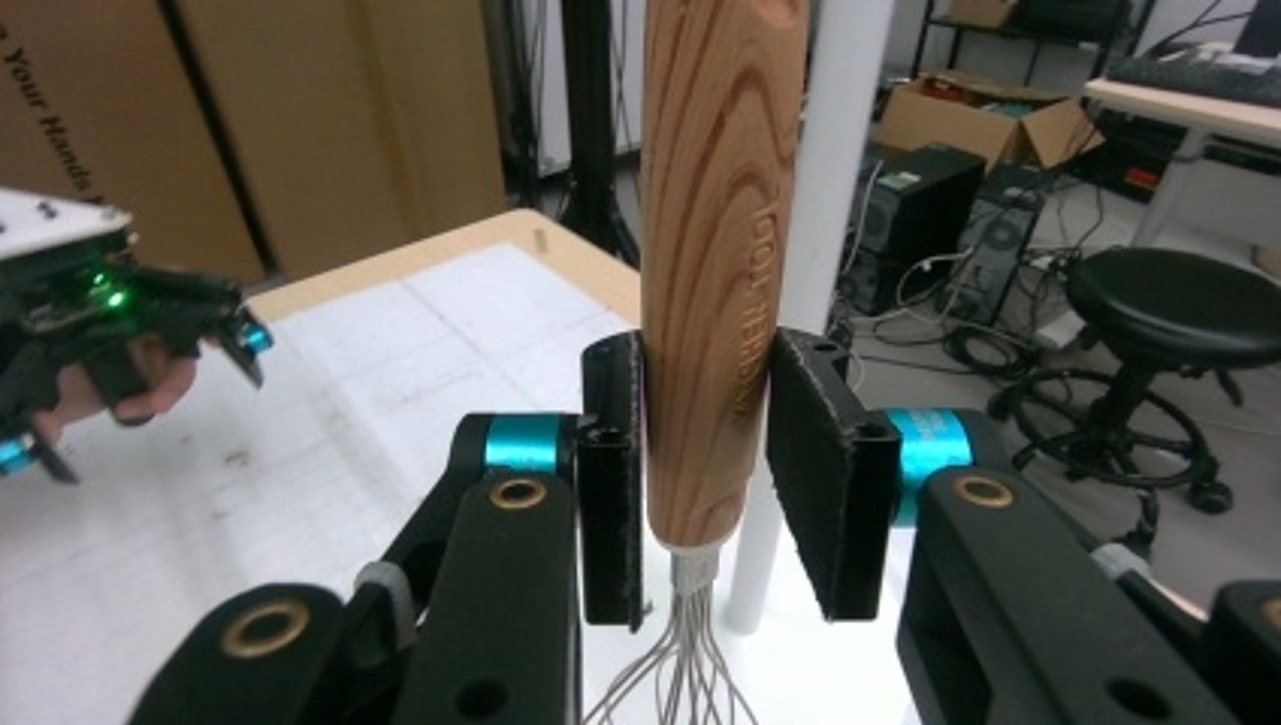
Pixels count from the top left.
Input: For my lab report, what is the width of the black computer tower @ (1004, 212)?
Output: I'd estimate 0.134m.
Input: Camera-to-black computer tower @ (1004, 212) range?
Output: 1.560m from the camera.
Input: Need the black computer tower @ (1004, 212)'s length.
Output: It's about 0.395m long.
